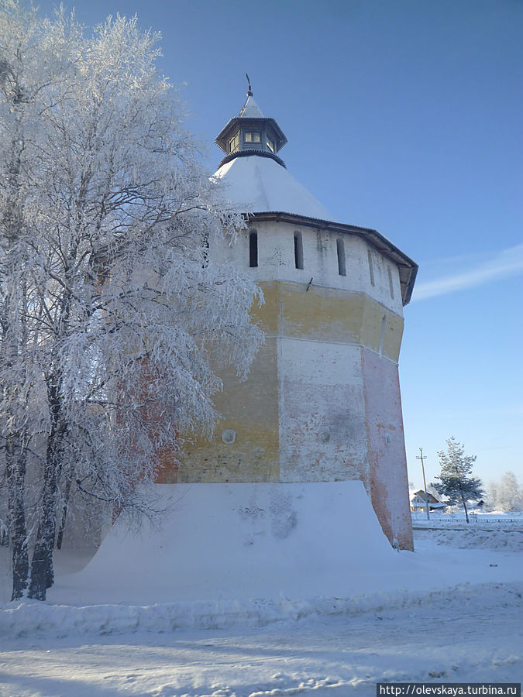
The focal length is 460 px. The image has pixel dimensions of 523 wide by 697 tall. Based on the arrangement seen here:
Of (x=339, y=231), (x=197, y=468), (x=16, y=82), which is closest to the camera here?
(x=16, y=82)

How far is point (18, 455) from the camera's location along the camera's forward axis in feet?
25.7

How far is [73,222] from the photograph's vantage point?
815 centimetres

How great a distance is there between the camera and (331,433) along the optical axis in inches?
486

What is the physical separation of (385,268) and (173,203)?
28.6 feet

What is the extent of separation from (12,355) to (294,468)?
23.1 ft

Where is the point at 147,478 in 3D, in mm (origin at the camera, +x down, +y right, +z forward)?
(2490, -2173, 8852)

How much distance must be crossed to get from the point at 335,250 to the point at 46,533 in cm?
1024

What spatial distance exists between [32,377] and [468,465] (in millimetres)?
31961

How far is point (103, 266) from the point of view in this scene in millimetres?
9102

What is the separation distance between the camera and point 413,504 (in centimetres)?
6278

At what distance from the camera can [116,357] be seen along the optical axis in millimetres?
7582

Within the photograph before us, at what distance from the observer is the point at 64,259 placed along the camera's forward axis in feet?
26.9

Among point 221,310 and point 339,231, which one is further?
point 339,231

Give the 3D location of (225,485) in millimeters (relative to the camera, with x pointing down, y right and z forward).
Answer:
(3359, -895, 11398)

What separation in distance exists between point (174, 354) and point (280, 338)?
5.03 metres

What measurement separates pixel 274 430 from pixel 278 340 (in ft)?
7.88

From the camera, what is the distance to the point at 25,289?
756 cm

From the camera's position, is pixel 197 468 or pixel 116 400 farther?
pixel 197 468

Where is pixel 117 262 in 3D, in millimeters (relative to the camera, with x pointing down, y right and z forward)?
(-1648, -2749, 8852)

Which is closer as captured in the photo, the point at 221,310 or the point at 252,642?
the point at 252,642

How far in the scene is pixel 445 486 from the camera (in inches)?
1288

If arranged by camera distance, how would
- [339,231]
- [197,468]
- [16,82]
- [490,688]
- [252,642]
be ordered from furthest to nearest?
[339,231] → [197,468] → [16,82] → [252,642] → [490,688]
